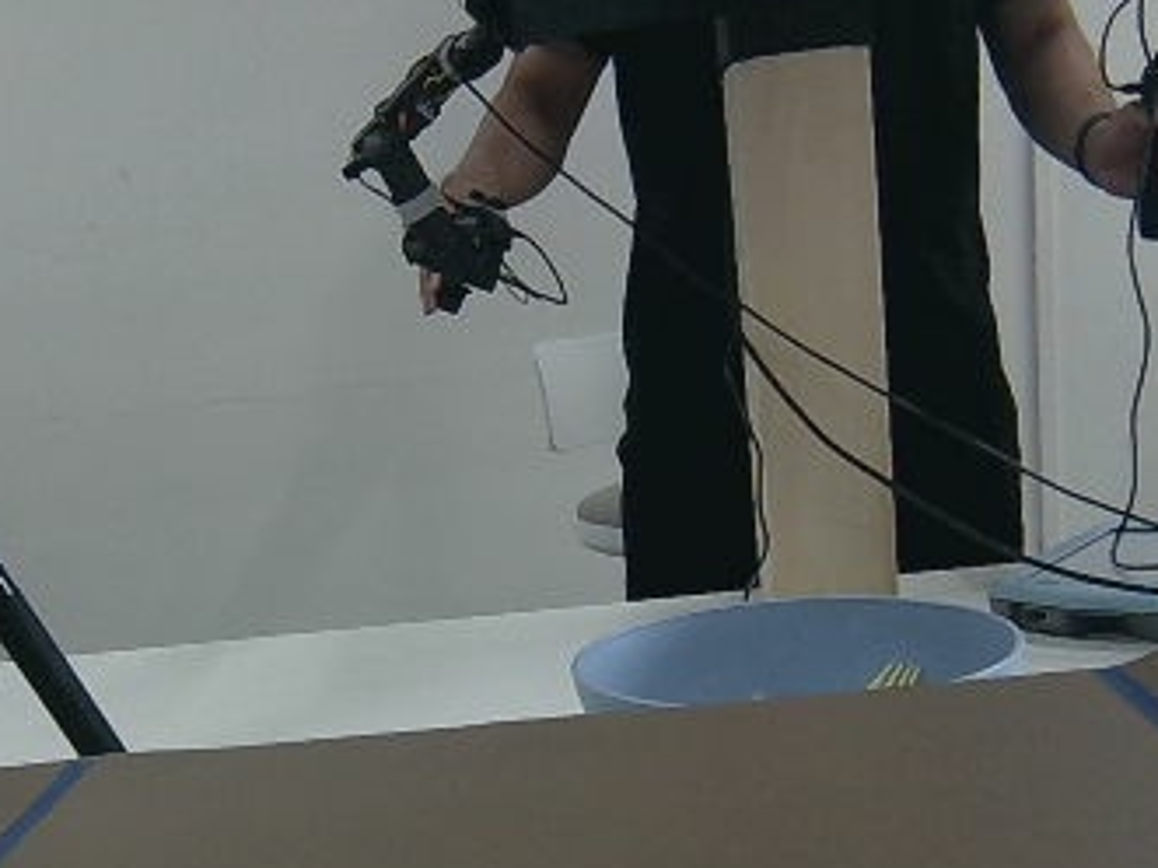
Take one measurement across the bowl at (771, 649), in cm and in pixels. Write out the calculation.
True span ~ 19.7 cm
Opposite edges: (573, 668), (1012, 625)
Apparent span = sqrt((1012 - 573)**2 + (668 - 625)**2) = 441 px
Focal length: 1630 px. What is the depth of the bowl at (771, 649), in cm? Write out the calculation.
Depth = focal length * true span / apparent span = 1630 * 19.7 / 441 = 72.8 cm
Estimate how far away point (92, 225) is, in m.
2.376
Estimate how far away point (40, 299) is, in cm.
240.2
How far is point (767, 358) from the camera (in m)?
1.170
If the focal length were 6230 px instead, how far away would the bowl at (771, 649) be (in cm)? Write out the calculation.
Depth = focal length * true span / apparent span = 6230 * 19.7 / 441 = 278.3 cm
